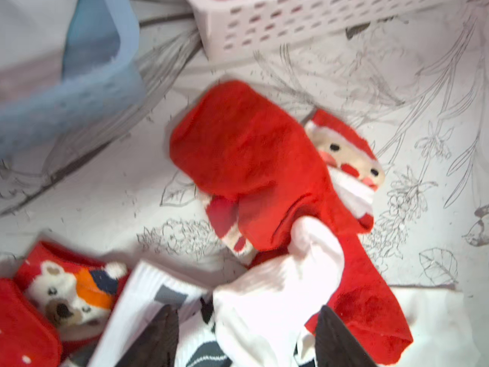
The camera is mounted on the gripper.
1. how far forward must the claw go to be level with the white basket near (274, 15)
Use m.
0.124 m
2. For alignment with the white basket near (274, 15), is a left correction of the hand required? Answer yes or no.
no
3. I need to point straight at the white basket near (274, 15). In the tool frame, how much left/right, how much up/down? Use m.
right: 0.017 m, then up: 0.099 m
